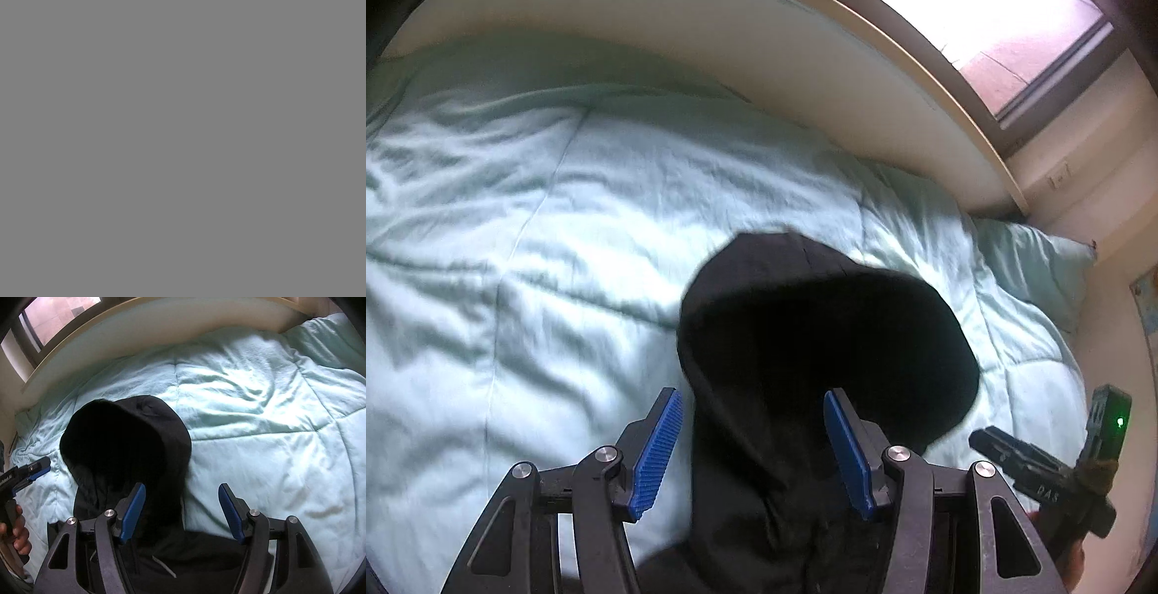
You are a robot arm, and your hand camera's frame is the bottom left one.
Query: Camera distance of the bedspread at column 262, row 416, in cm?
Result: about 22.9 centimetres
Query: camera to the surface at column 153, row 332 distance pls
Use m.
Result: about 0.309 metres
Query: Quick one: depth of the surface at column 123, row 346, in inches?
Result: about 13.3 inches
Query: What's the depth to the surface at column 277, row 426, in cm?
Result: about 21.6 centimetres
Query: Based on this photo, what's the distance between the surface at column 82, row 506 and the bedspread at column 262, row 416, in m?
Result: about 0.378 metres
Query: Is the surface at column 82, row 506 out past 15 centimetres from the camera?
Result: yes
